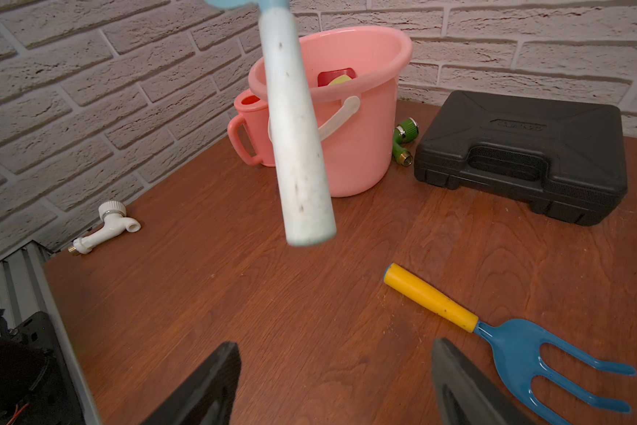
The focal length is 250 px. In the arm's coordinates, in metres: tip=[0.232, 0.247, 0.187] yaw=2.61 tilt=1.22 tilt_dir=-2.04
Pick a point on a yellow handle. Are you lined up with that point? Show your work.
Yellow handle: at (400, 278)
Where the gripper would land if it went straight down: (373, 418)
Error right in the image ≈ 0.043 m
Error up in the image ≈ 0.118 m
Image right, in the arm's axes = (cos(yaw), sin(yaw)) = (cos(2.61), sin(2.61)) = (-0.862, 0.507)
Image up, in the arm's axes = (-sin(yaw), cos(yaw)) = (-0.507, -0.862)
Move = error right * image right + error up * image up = 0.043 * (-0.862, 0.507) + 0.118 * (-0.507, -0.862) = (-0.097, -0.080) m
Goal = tip + move = (0.232, 0.247) + (-0.097, -0.080) = (0.135, 0.167) m
Length of the move = sqrt((-0.097)^2 + (-0.080)^2) = 0.126 m
Lined up (within 0.02 m)? 0.126 >= 0.02, so no
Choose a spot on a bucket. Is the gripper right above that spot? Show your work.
Bucket: at (373, 49)
Where the gripper would land if it went straight down: (373, 418)
Error right in the image ≈ 0.049 m
Error up in the image ≈ 0.394 m
Image right, in the arm's axes = (cos(yaw), sin(yaw)) = (cos(2.61), sin(2.61)) = (-0.862, 0.507)
Image up, in the arm's axes = (-sin(yaw), cos(yaw)) = (-0.507, -0.862)
Move = error right * image right + error up * image up = 0.049 * (-0.862, 0.507) + 0.394 * (-0.507, -0.862) = (-0.242, -0.315) m
Goal = tip + move = (0.232, 0.247) + (-0.242, -0.315) = (-0.010, -0.068) m
Length of the move = sqrt((-0.242)^2 + (-0.315)^2) = 0.397 m
Lined up (within 0.02 m)? 0.397 >= 0.02, so no
